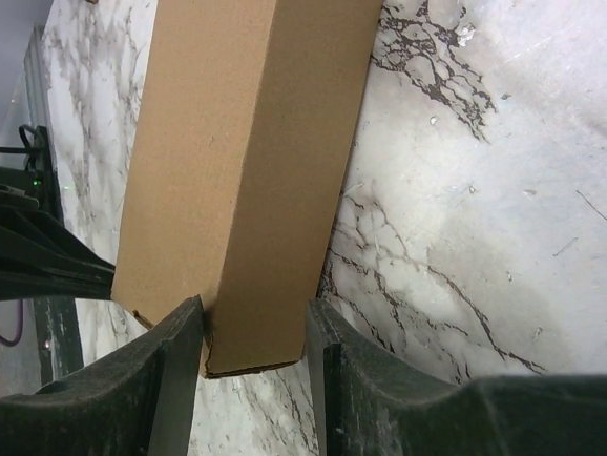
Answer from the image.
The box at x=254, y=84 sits 135 millimetres from the camera.
